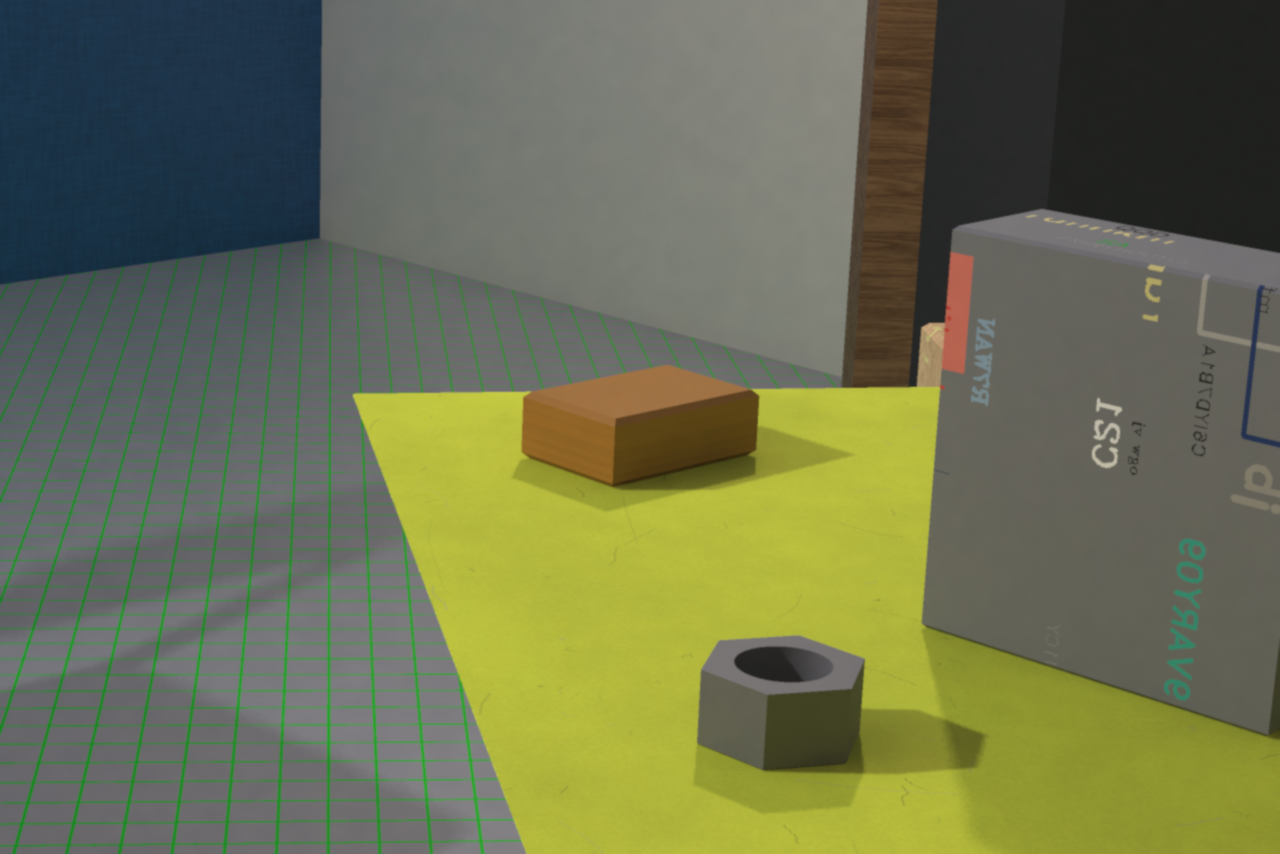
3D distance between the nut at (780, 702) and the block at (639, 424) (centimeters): 16.1
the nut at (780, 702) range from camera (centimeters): 41.6
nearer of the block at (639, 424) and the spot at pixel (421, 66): block at (639, 424)
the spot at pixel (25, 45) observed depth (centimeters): 415.8
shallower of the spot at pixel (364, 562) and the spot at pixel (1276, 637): spot at pixel (1276, 637)
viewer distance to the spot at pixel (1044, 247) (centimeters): 45.5
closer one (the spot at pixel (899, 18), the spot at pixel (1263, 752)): spot at pixel (1263, 752)
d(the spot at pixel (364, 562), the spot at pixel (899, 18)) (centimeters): 92.9
